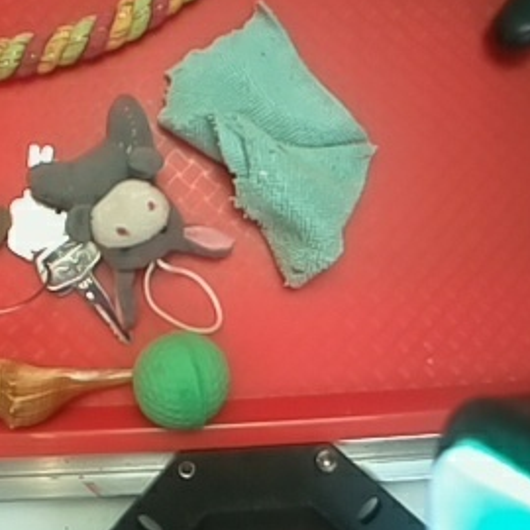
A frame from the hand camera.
Operator: What's the actual width across the green ball? A rough figure will do.
Robot: Around 40 millimeters, I'd say.
Operator: What distance is there between the shell seen at (12,393) and the red tray seen at (472,356)? A rough figure will do.
Robot: Looks like 206 millimeters.
Operator: What's the straight distance from the teal cloth seen at (275,150) over to the green ball seen at (183,381)? A rough figure will do.
Robot: Estimated: 110 millimeters.
